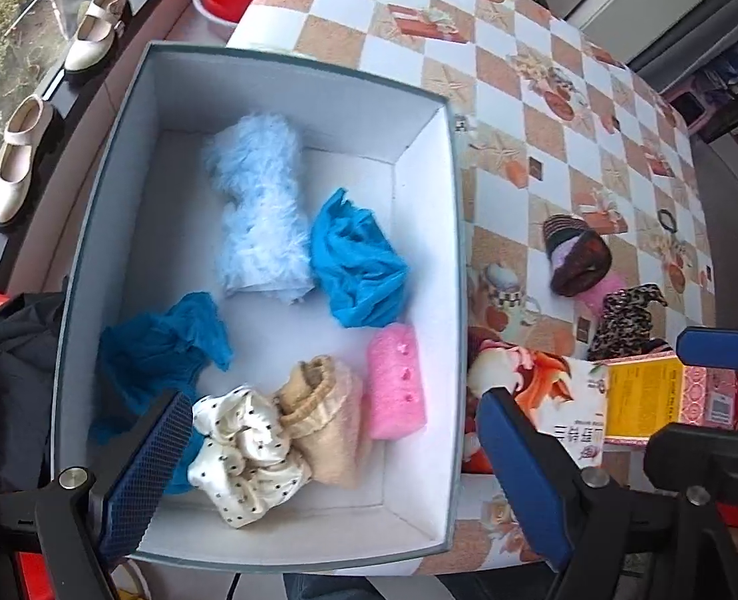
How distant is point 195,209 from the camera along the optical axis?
0.28 metres

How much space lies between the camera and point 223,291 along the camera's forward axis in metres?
0.27

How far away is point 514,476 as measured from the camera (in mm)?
90

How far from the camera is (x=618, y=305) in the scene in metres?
0.34

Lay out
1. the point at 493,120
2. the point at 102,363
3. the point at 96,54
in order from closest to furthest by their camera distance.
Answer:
the point at 102,363 < the point at 493,120 < the point at 96,54

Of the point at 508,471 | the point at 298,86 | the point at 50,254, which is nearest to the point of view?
the point at 508,471

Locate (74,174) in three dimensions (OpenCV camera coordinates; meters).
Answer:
(-0.622, -0.265, 0.673)

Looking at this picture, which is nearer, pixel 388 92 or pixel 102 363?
pixel 102 363

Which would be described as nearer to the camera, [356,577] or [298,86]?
[298,86]

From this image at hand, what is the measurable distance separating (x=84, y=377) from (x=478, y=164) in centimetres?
36.9

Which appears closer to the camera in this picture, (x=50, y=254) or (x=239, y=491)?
(x=239, y=491)

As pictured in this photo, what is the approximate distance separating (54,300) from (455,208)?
1.539ft

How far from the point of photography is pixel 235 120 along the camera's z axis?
275 mm

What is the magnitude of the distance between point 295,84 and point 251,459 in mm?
236

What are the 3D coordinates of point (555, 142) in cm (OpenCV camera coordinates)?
(22.5, -18.3, 42.5)

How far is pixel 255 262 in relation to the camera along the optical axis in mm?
247

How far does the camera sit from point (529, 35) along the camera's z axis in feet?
1.52

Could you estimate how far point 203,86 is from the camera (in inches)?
9.19

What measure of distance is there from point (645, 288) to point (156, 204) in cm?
43.0

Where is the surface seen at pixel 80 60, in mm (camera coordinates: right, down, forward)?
(-560, -471, 552)

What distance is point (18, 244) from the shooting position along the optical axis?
0.53m

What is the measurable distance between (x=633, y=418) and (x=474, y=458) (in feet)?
0.53

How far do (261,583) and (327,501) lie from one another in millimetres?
729
